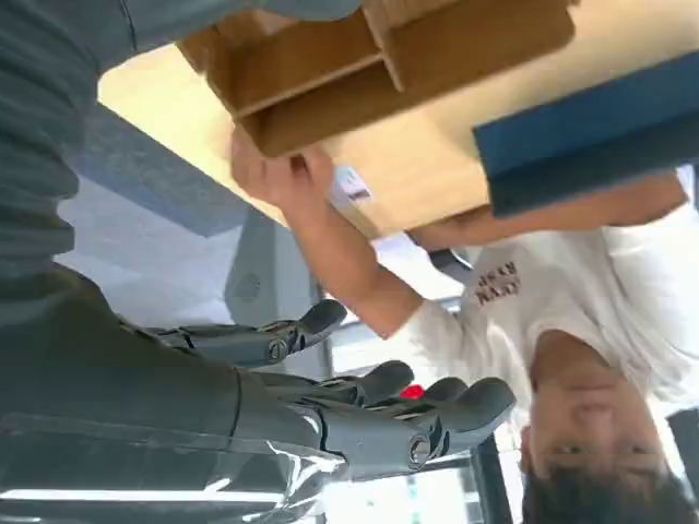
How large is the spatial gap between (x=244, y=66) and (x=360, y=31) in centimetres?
7.9

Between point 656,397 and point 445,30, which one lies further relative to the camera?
point 656,397

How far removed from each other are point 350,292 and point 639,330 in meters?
0.422

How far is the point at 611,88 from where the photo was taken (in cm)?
47.0

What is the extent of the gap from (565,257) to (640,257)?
0.486 feet

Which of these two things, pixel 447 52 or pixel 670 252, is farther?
pixel 670 252

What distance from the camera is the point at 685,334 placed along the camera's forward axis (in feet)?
1.971

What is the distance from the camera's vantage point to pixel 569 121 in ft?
1.602

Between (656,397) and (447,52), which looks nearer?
(447,52)

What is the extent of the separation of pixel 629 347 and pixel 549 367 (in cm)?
11.6

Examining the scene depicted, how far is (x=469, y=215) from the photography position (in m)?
0.702

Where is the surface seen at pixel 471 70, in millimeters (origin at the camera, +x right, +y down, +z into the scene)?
(68, -106, 256)

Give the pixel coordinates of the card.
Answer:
[353, 186]

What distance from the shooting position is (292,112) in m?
0.303

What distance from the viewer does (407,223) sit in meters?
0.729

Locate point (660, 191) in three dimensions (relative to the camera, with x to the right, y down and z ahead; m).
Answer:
(0.390, -0.089, 0.558)

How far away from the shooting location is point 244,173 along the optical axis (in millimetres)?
495

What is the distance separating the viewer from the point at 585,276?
2.324ft
